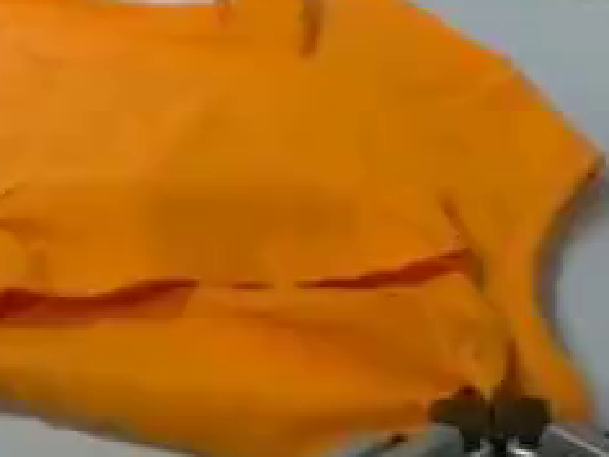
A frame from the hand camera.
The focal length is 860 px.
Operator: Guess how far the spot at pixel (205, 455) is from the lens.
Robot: About 25.1 centimetres
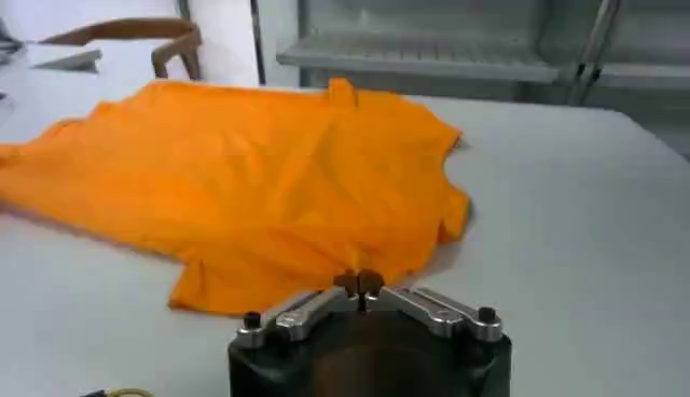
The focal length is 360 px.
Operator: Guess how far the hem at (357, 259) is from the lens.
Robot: About 28.7 centimetres
